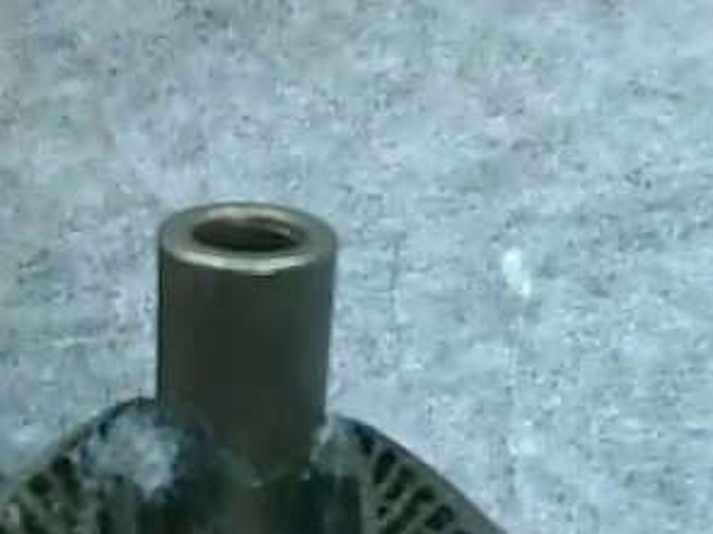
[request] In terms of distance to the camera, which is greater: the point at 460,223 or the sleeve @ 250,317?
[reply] It's the point at 460,223.
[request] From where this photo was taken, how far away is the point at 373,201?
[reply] Estimated at 8.0 inches.
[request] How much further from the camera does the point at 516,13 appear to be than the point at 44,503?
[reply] 4.2 inches, approximately.
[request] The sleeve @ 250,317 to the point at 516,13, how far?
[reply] I get 5.0 inches.
